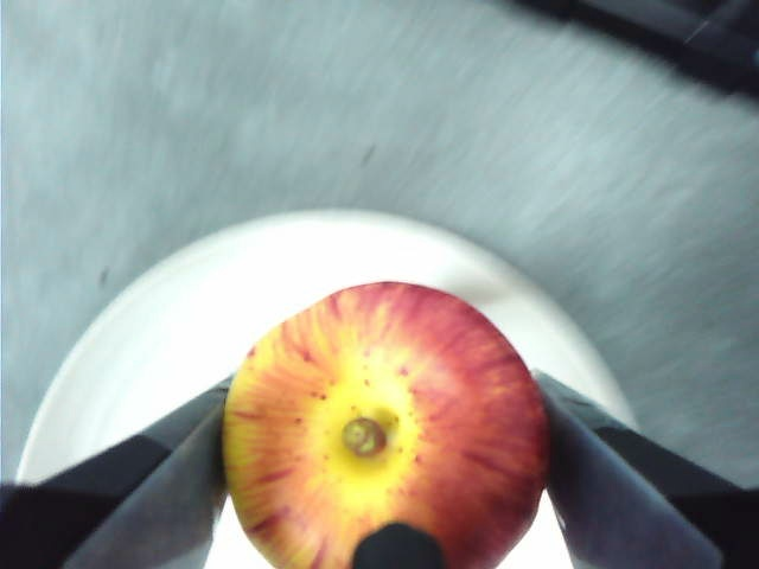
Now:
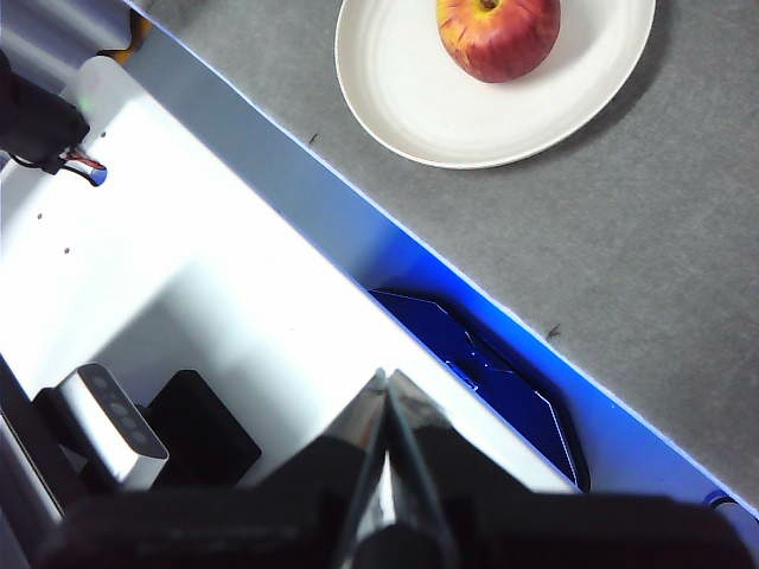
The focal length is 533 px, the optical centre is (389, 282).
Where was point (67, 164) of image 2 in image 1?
out of view
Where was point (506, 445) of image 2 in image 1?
out of view
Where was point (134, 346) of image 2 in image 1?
out of view
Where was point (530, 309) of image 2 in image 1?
out of view
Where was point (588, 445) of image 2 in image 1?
out of view
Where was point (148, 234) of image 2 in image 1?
out of view
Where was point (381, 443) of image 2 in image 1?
on the gripper
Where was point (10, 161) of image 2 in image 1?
out of view
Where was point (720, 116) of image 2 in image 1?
out of view
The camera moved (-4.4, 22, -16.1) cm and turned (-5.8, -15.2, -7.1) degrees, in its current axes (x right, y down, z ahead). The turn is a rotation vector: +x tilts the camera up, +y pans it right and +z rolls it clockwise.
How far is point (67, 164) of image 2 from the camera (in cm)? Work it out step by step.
Match in image 1: out of view, so can't triangulate
Estimated depth ≈ 46.0 cm
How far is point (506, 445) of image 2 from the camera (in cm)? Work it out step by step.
Match in image 1: out of view, so can't triangulate
Estimated depth ≈ 31.1 cm
